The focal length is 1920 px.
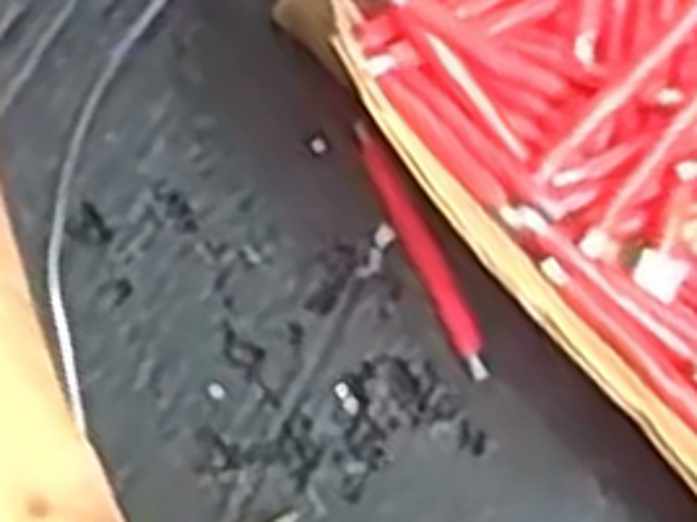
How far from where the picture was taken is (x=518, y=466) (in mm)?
366

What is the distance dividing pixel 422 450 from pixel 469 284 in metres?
0.035

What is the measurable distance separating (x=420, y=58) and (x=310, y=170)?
0.033m

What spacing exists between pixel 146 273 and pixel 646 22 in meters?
0.112

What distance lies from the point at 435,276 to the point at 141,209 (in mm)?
59

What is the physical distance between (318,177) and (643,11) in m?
0.073

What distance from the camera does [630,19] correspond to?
15.18 inches

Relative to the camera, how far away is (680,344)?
35.9 centimetres

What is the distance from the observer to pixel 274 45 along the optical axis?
39.9 cm

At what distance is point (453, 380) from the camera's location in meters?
0.371

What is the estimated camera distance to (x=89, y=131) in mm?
384

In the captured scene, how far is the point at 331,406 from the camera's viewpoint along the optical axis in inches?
14.49

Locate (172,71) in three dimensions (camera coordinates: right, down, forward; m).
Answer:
(-0.036, -0.039, 0.389)

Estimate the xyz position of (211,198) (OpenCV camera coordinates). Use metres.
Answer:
(-0.027, -0.012, 0.381)

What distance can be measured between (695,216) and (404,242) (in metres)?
0.058

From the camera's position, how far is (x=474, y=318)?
37.4 cm

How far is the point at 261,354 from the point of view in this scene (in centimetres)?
37.0

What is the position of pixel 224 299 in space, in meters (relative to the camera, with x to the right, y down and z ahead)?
(-0.024, 0.008, 0.373)
